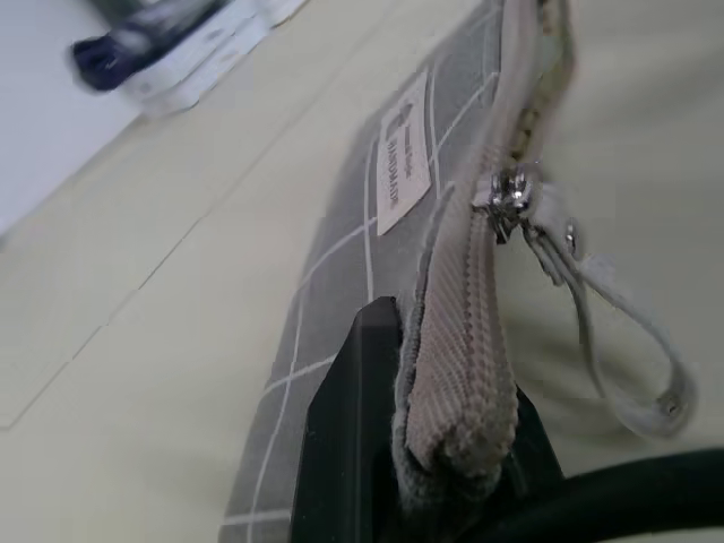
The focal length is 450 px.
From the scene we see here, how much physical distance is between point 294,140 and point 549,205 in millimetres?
256

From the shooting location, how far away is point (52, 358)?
0.855 ft

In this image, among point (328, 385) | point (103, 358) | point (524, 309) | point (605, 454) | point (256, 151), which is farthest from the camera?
point (256, 151)

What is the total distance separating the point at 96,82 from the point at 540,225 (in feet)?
1.81

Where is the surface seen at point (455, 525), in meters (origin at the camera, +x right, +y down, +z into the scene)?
(0.012, 0.033, 0.059)

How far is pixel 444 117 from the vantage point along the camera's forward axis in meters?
0.13

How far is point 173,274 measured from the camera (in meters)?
0.26

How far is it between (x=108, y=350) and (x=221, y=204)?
0.363 ft

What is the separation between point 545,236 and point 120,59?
53.8 centimetres

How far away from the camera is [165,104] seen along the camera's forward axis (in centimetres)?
50.8

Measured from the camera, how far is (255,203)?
10.60 inches

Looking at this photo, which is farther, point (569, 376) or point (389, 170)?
point (389, 170)

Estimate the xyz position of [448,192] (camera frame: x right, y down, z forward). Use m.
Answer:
(0.016, -0.015, 0.081)

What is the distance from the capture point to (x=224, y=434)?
0.501 feet

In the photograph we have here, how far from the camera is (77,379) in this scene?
232mm

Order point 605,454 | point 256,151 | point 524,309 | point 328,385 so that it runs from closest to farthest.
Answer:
point 328,385
point 605,454
point 524,309
point 256,151

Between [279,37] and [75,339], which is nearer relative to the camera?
[75,339]

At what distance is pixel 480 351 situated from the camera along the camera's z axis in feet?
0.20

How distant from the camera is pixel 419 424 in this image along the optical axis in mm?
58

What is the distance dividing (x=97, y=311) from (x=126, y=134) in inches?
15.38

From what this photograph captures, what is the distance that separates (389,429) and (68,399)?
0.23m

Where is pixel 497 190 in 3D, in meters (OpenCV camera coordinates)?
(0.023, -0.014, 0.076)

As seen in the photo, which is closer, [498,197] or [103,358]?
[498,197]
